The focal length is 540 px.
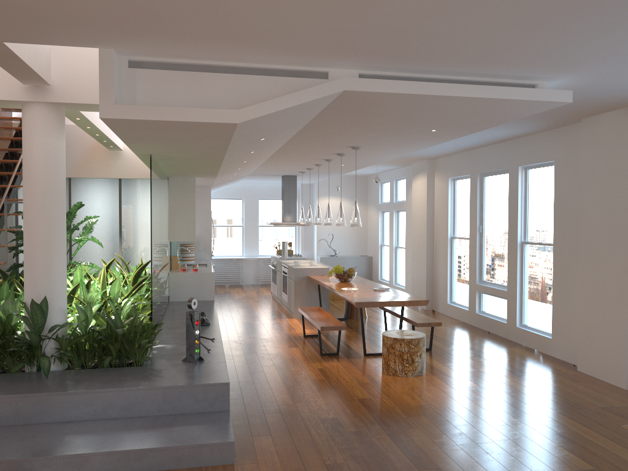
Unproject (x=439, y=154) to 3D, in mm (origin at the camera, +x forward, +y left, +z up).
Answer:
(9026, -2081, 1338)

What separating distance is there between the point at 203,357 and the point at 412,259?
247 inches

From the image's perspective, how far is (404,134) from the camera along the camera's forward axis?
5.71 m

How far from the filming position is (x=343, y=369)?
590 centimetres

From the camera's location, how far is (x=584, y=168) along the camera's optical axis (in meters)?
5.78

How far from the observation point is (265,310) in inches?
382

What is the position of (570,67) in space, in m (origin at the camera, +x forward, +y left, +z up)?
(3.84, -1.81, 1.19)

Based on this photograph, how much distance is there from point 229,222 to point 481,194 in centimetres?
711

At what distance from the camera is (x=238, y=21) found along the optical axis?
9.75ft

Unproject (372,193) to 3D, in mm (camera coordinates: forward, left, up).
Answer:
(13243, -1426, 1023)

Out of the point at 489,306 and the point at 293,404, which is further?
the point at 489,306

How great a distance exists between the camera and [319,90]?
3.75m

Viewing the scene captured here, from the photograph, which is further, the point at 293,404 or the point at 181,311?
the point at 181,311

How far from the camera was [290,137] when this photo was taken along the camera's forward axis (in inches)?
231

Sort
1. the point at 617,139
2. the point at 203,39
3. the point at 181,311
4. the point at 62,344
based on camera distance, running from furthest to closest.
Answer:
the point at 181,311, the point at 617,139, the point at 62,344, the point at 203,39

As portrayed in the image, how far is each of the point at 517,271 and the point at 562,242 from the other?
39.6 inches

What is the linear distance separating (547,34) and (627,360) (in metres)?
3.52

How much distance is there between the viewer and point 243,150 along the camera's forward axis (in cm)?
562

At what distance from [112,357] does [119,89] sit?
7.46ft

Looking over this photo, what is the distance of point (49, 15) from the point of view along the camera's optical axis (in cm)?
289

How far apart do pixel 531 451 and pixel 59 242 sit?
4.01 metres

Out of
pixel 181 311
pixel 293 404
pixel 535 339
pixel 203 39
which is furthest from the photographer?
pixel 181 311

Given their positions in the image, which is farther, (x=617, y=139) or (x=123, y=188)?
(x=123, y=188)
